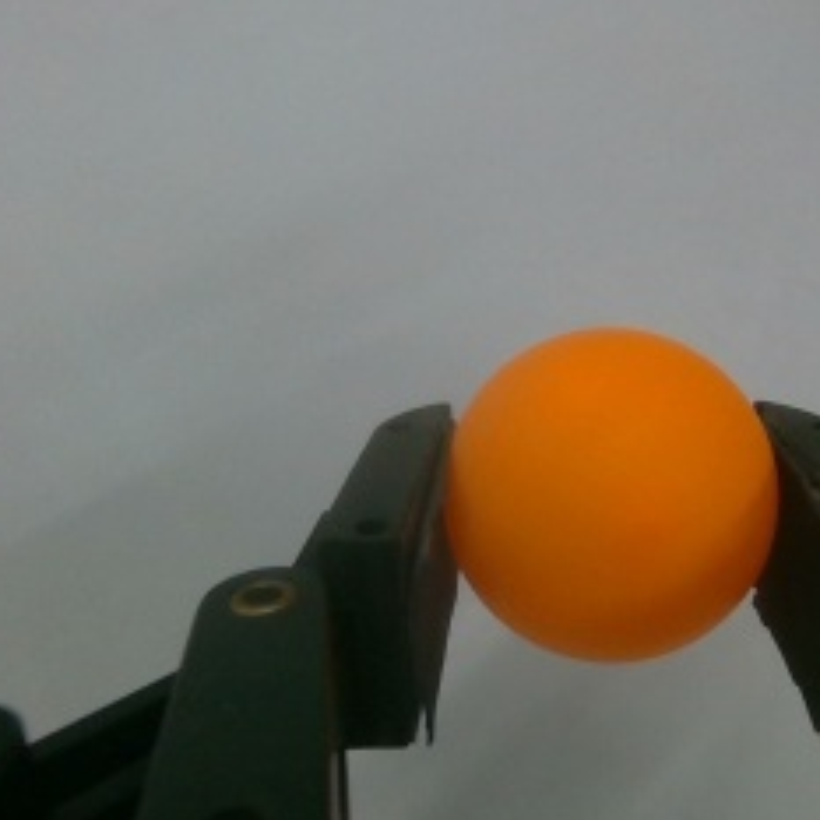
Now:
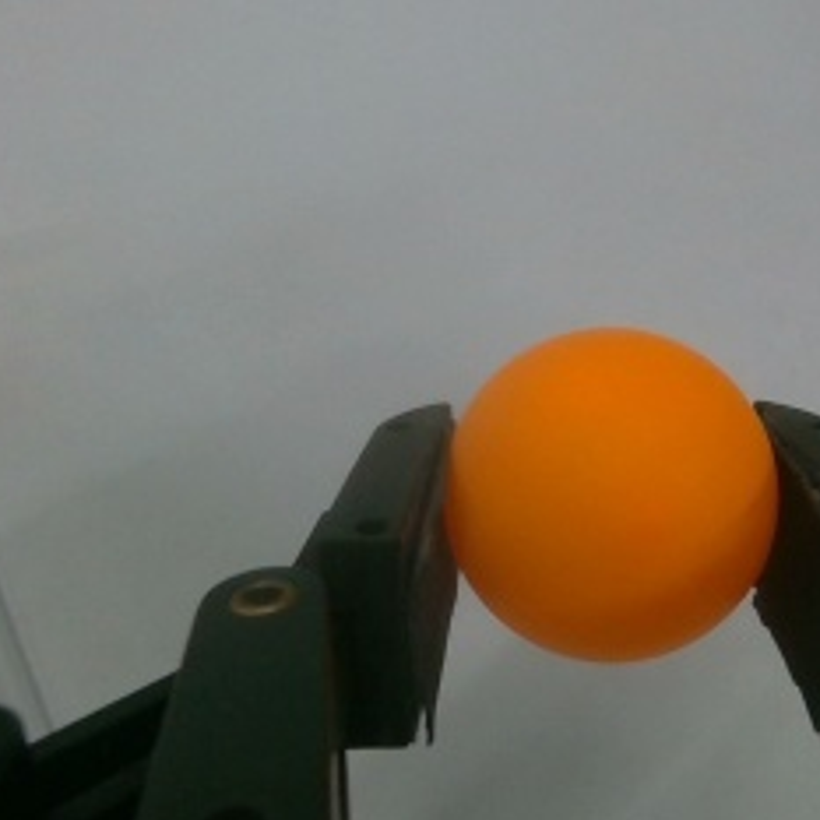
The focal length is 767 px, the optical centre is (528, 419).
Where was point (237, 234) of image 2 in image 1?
[150, 244]
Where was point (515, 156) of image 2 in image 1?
[453, 151]
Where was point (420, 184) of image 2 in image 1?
[350, 185]
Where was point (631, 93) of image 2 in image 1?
[578, 80]
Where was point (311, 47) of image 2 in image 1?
[234, 42]
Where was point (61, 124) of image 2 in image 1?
out of view
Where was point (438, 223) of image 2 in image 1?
[369, 226]
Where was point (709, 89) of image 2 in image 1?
[661, 74]
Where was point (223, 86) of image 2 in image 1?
[137, 86]
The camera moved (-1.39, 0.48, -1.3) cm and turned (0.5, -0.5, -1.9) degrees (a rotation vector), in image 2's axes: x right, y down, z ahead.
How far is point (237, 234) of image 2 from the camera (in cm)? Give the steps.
In image 1: (150, 244)
Lens distortion: small
Without the rotation = (150, 244) rotated by (-0.5, 0.5, 1.9) degrees = (165, 240)
Parallax in x = 165 - 237 = -72 px
Pixels from centre = 165 - 528 = -363 px
Depth = (focal length · move right - pixels from centre · move ahead) / parallax = (767 · (-1.39) - (-363) · (-1.3)) / (-72) = (-1066.13 - 471.9) / (-72) = -1538.03 / (-72) = 21.4 cm
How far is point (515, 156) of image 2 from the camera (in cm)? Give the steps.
In image 1: (453, 151)
Lens distortion: small
Without the rotation = (453, 151) rotated by (-0.5, 0.5, 1.9) degrees = (469, 156)
Parallax in x = 469 - 515 = -46 px
Pixels from centre = 469 - 528 = -59 px
Depth = (focal length · move right - pixels from centre · move ahead) / parallax = (767 · (-1.39) - (-59) · (-1.3)) / (-46) = (-1066.13 - 76.7) / (-46) = -1142.83 / (-46) = 24.8 cm
